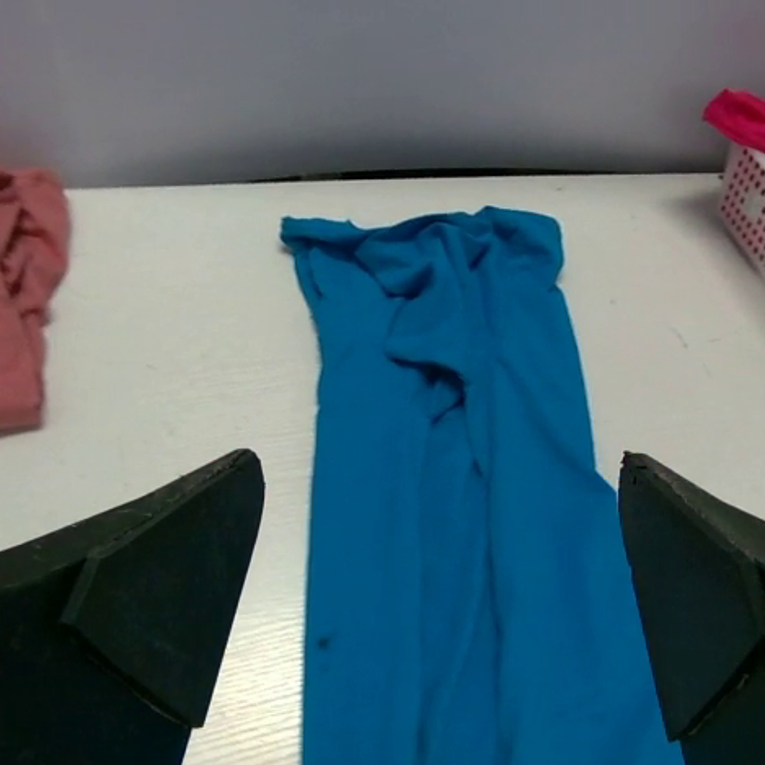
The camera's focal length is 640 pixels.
Prompt: In which lateral direction, left or right, does the blue cloth seen at (478, 653) sit relative to the gripper? Use a full sentence.
Response: To center on the blue cloth seen at (478, 653), the arm must translate right.

Prompt: 0.9 inches forward along the gripper axis — would that still leave it short of the blue cloth seen at (478, 653)? Answer yes or no.
Response: yes

